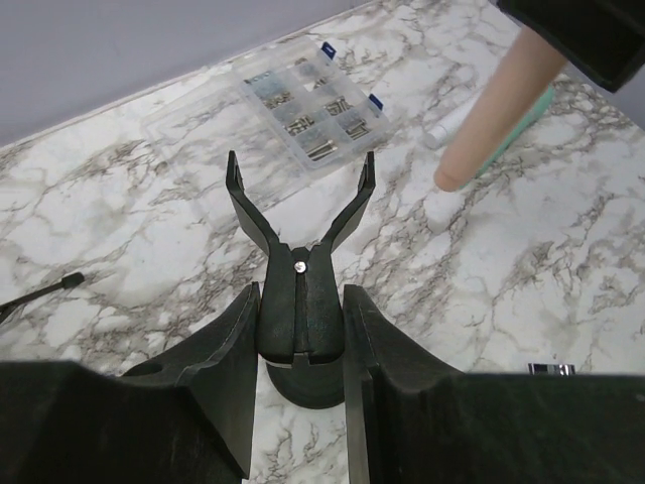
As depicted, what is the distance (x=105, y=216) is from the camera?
47.1 centimetres

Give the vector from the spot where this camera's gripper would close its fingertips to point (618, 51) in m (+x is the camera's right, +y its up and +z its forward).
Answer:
(0.133, 0.103, 0.020)

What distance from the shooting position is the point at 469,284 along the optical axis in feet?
1.588

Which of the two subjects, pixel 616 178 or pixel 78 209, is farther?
pixel 616 178

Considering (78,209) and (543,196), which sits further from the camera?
(543,196)

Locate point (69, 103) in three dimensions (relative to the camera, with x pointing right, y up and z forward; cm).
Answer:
(-33.5, 18.8, 51.0)

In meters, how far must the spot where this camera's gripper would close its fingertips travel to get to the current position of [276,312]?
0.023

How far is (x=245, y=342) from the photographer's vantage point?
0.106 m

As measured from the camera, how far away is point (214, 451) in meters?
0.077

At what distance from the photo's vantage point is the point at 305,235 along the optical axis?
48.8 centimetres

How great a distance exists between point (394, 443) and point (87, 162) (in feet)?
1.828

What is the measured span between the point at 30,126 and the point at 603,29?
604 millimetres

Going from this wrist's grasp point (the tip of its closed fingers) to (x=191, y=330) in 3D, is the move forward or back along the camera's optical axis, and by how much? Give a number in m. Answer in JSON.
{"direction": "forward", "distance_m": 0.278}

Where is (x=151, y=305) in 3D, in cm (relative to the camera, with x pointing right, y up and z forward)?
(-19.1, -6.4, 43.3)

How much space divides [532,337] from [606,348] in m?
0.093

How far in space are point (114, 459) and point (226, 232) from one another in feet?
1.457

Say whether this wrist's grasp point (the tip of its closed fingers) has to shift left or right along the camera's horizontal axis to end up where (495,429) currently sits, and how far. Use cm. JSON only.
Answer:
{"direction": "right", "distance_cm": 2.0}

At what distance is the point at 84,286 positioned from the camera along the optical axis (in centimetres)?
43.3

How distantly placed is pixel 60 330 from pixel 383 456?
0.453 metres

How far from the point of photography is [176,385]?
0.061 metres

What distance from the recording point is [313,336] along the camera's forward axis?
0.408ft

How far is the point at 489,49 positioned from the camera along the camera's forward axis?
2.206ft

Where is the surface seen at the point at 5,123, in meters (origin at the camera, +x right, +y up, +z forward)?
(-0.393, 0.152, 0.480)

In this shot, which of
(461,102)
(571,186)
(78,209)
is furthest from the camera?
(461,102)

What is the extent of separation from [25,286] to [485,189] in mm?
577

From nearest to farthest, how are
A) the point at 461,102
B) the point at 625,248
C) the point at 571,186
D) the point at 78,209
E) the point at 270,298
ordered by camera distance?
the point at 270,298 < the point at 78,209 < the point at 625,248 < the point at 571,186 < the point at 461,102

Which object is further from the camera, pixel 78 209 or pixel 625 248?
pixel 625 248
